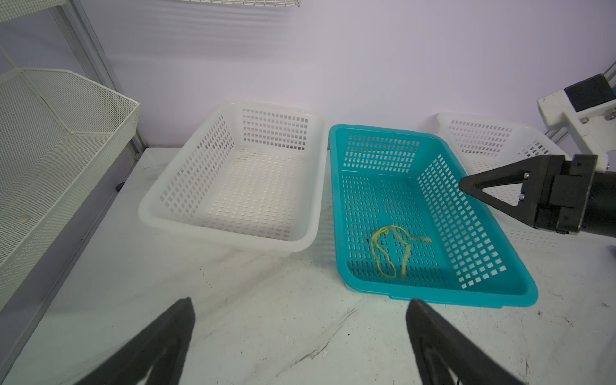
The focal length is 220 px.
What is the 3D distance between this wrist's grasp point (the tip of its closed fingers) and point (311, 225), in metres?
0.220

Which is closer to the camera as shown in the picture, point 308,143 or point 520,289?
point 520,289

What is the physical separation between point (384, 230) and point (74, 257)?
22.07 inches

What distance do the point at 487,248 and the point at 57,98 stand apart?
68.4 centimetres

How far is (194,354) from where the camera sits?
292 mm

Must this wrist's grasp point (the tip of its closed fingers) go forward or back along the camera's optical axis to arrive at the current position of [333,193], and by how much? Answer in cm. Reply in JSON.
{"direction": "forward", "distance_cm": 26.2}

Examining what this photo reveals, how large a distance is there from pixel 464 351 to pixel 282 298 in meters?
0.314

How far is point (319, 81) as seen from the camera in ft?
1.665

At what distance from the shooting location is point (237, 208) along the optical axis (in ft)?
1.458

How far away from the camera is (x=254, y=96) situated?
20.62 inches

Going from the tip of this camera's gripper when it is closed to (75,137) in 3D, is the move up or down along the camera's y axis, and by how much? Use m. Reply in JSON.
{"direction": "up", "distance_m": 0.131}

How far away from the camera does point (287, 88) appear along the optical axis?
515 mm

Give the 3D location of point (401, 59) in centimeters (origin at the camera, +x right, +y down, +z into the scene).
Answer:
(22.3, -27.2, 48.5)

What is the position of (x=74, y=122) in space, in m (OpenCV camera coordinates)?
(-0.364, -0.100, 0.345)

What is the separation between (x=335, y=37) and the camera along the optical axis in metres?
0.448

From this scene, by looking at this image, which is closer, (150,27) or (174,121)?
(150,27)

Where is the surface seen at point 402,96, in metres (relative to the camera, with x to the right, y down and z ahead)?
(0.251, -0.218, 0.544)

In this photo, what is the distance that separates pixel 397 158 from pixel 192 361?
52.8 cm

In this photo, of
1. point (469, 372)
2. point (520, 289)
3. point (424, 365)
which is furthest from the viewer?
point (520, 289)

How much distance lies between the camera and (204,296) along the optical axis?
339mm

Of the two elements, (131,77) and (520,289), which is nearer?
(520,289)

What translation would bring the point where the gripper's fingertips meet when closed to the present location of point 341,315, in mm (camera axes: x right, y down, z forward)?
(61, 132, 242)

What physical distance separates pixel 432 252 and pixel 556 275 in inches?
9.30

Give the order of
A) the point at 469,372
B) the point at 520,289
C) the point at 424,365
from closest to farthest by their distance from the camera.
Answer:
the point at 469,372
the point at 424,365
the point at 520,289

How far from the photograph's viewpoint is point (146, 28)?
42.1 cm

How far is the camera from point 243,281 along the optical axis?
35.8 centimetres

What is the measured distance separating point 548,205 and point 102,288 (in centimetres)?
57.8
